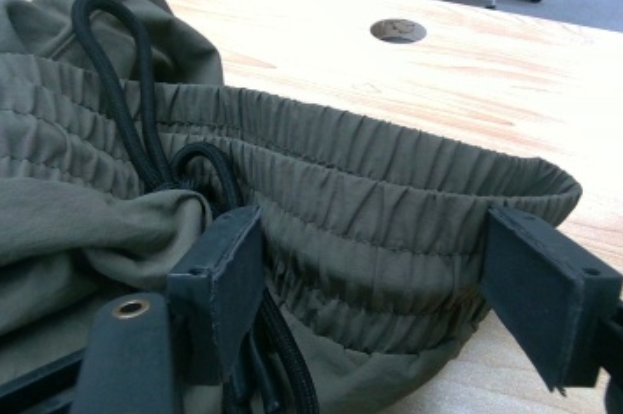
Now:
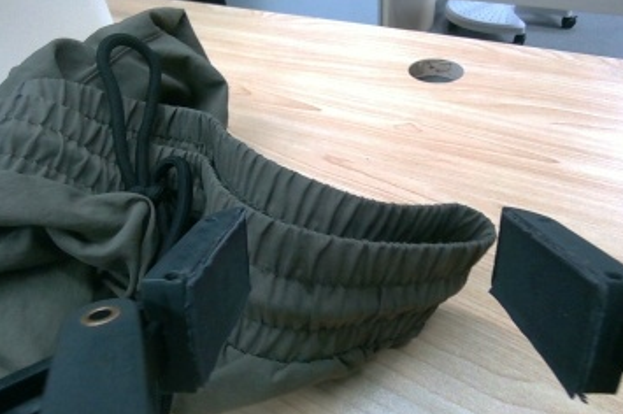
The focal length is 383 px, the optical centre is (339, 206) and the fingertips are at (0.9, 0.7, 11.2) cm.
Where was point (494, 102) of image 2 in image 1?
[455, 64]
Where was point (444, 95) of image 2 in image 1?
[406, 56]
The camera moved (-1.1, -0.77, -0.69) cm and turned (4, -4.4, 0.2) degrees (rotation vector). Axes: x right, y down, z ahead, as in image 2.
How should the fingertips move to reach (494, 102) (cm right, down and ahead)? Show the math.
In image 1: (455, 64)
Lens distortion: small
With the camera's turn undone = (455, 64) rotated by (-4, 4.4, -0.2) degrees = (484, 90)
Parallax in y = 90 - 102 = -12 px
Pixels from centre = 90 - 206 = -116 px
Depth = (focal length × move down - pixels from centre × move ahead) / parallax = (383 × (-0.77) - (-116) × (-0.69)) / (-12) = (-294.91 - 80.04) / (-12) = -374.95 / (-12) = 31.2 cm
Right of the camera = (x - centre x) × depth / focal length = (494 - 339) × 31.2 / 383 = 12.6 cm
Down from the camera = (y - centre y) × depth / focal length = (102 - 206) × 31.2 / 383 = -8.5 cm
Offset = (right, down, depth) - fingertips = (12.6, -8.5, 31.2) - (0.9, 0.7, 11.2) = (11.7, -9.2, 20.0) cm
Between the fingers? no
